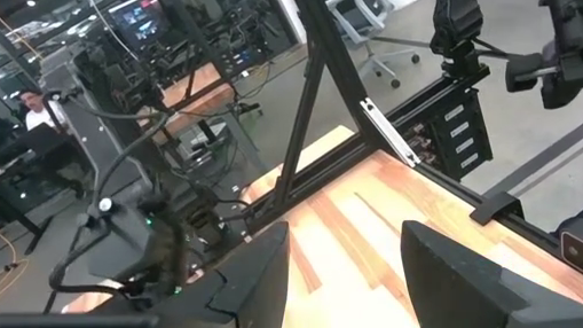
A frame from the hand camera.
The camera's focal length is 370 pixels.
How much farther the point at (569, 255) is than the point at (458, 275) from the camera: 11.2 inches.
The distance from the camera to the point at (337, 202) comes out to 26.3 inches.
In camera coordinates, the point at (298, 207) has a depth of 28.4 inches.
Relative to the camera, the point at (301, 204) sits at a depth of 28.5 inches.
